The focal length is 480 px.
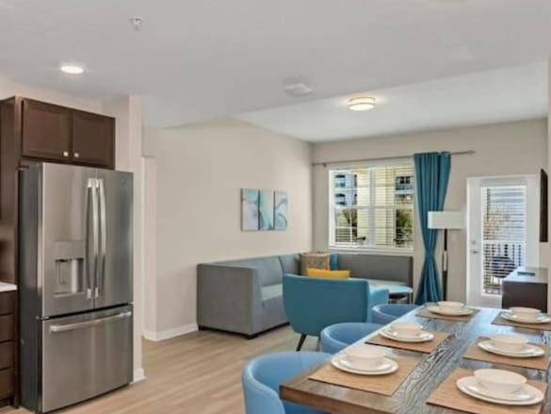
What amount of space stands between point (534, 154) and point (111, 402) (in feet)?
20.0

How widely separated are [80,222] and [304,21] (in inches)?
80.1

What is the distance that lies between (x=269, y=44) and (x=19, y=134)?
1879 mm

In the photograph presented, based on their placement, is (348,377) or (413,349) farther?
(413,349)

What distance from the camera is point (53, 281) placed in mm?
3154

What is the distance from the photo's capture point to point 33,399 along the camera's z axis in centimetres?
310

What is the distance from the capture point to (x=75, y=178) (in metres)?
3.33

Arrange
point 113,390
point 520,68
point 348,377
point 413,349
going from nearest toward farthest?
point 348,377 < point 413,349 < point 113,390 < point 520,68

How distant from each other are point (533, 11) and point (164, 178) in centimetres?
381

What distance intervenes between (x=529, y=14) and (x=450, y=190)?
4.80 metres

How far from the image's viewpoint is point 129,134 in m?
3.93

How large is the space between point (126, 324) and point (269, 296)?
231 cm

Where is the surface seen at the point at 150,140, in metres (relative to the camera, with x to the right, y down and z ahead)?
(-1.41, -0.74, 5.27)

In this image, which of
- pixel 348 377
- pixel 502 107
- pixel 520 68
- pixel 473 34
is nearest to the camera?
pixel 348 377

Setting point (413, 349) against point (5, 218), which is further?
point (5, 218)

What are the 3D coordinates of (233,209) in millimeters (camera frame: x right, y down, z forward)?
(-586, 45, 6368)

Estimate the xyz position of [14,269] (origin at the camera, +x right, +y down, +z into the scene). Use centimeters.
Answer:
(-189, 45, 325)

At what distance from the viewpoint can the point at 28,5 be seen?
2.33 m

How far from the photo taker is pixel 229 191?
249 inches

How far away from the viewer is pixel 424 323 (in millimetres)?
2820

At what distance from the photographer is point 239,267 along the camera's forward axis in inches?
214

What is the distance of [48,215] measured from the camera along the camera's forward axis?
10.3 feet

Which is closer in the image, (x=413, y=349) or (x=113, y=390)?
(x=413, y=349)
